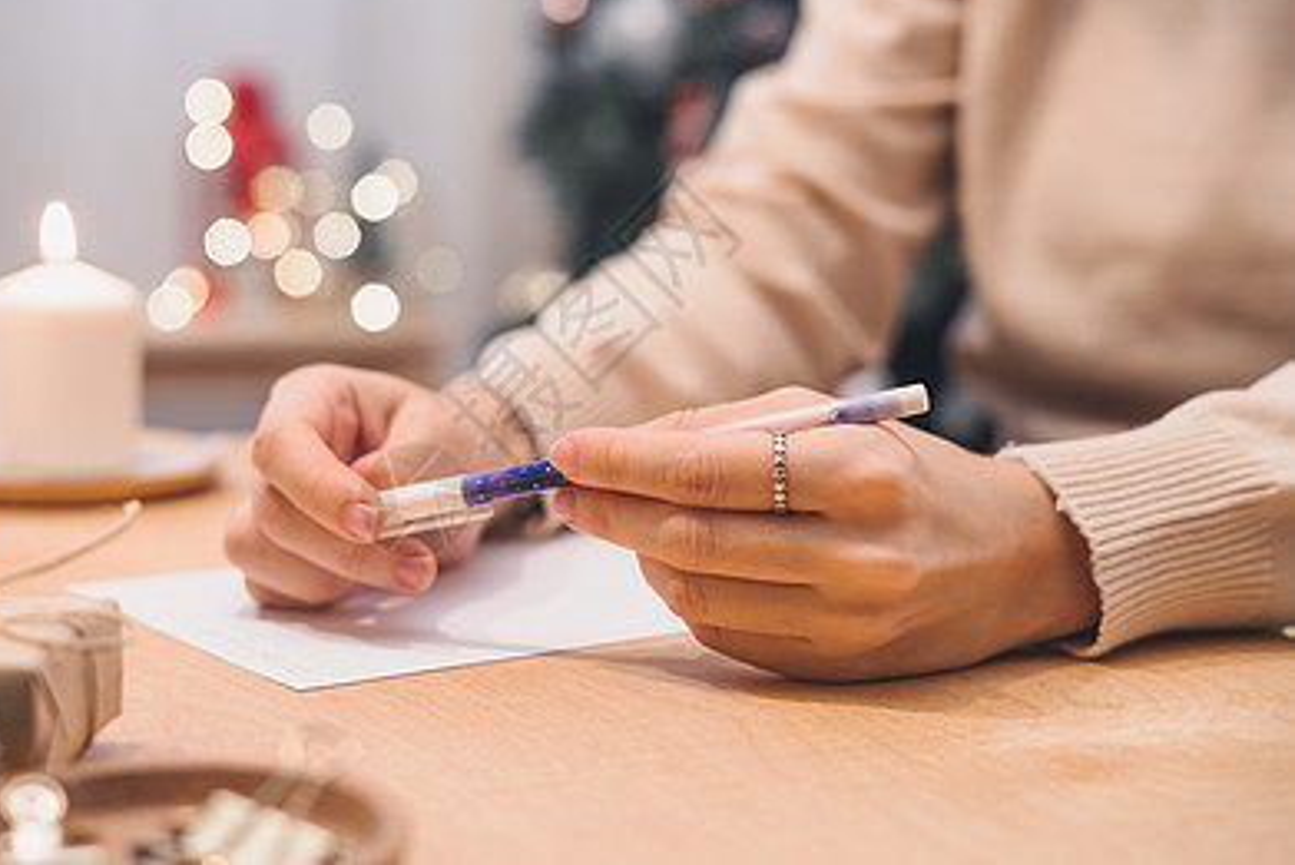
<question>Nearer to camera: the white pillar candle @ (64,362), or the white paper card @ (412,628)? Answer in a sentence.</question>
<answer>The white paper card is nearer.</answer>
<question>Longest visible extent of the blue pen @ (538,472)? Give it in cm. Answer in a sentence.</question>
<answer>My estimate is 16.3 centimeters.</answer>
<question>Please tell me the depth of the blue pen @ (538,472) as seen from the camera. Give it in cm. Tell me briefly.</question>
<answer>72.6 centimeters from the camera.</answer>
